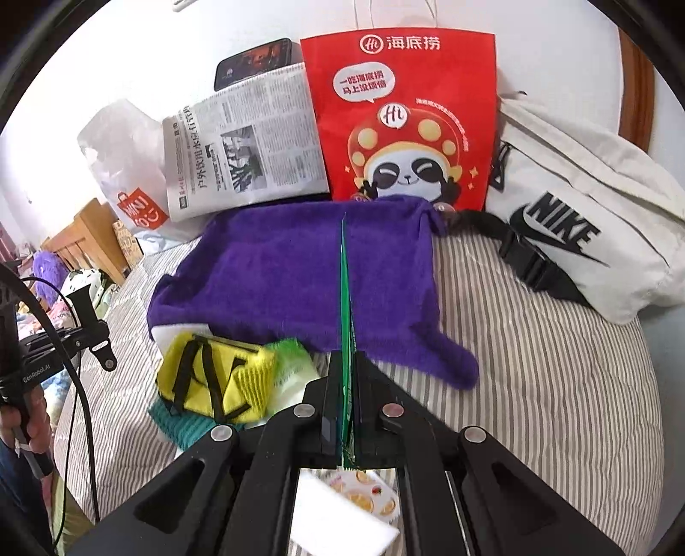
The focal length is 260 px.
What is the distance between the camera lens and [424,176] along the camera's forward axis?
31.5 cm

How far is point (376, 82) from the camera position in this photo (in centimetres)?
23.9

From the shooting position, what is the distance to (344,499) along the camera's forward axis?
0.513 feet

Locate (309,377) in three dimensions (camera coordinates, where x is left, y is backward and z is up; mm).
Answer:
(32, -207, -71)

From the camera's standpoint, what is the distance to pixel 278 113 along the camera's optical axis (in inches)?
11.29

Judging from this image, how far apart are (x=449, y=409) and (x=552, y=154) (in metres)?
0.30

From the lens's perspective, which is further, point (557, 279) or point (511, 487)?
point (557, 279)

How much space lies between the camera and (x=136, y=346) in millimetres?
291

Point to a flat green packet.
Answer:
(343,299)

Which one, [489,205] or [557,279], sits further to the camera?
[489,205]

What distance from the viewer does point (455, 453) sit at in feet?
0.20

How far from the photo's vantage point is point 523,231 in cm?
26.9

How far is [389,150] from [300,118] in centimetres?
12.6

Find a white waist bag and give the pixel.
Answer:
[577, 223]

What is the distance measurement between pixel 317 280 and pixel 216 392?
0.18 metres

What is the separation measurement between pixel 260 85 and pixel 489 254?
1.250 feet

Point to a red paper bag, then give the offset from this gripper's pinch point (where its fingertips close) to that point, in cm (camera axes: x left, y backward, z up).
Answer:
(407, 115), offset (-7.1, -13.2, 24.9)

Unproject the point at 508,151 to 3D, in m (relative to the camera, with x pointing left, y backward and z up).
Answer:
(-0.199, -0.249, 0.174)

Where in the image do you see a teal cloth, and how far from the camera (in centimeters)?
(180,423), 17.0 centimeters

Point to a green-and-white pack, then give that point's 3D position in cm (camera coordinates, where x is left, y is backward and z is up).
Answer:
[291, 372], at (4.7, -20.6, -6.7)

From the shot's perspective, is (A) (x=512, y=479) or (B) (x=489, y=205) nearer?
(A) (x=512, y=479)

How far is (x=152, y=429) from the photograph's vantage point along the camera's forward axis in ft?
0.68
